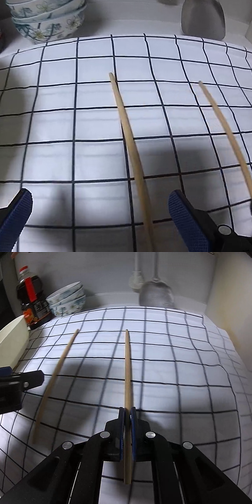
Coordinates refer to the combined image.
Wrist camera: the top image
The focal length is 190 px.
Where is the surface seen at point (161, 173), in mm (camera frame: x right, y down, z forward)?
(32, 41, 159)

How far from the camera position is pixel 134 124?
0.184 meters

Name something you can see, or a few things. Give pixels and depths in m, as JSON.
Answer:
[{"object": "bowls", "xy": [49, 10], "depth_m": 0.191}, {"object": "checked cloth", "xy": [70, 125], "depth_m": 0.177}]

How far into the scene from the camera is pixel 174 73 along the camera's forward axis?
0.769ft

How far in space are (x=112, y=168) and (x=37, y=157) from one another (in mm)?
70

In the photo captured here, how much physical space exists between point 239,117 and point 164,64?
11.8cm

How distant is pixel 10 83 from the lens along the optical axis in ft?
0.655

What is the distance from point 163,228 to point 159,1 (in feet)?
1.226

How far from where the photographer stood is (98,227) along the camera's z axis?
0.128 metres

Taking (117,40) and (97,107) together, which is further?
(117,40)

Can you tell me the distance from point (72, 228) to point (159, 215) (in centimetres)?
7.0

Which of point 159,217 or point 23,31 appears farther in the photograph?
point 23,31

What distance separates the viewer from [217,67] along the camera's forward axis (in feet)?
0.823

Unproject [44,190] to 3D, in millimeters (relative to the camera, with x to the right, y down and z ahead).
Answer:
(-67, 54, 138)

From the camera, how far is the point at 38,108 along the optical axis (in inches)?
7.27

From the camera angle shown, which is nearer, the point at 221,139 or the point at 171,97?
the point at 221,139

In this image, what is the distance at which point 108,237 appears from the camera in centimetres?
12.4

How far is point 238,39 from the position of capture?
362 millimetres
